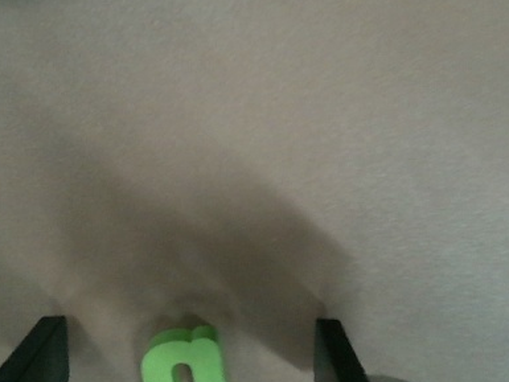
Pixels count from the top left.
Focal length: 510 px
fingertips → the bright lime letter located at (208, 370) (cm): 2
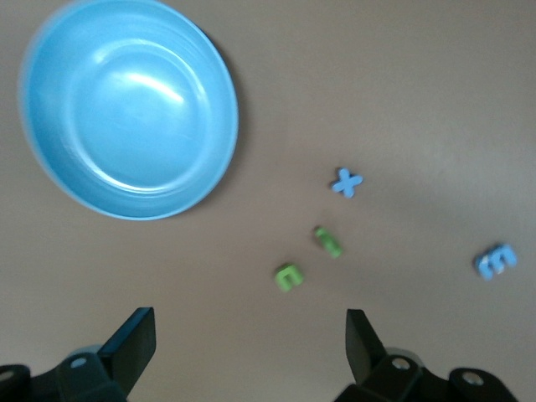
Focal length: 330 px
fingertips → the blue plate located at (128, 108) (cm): 25
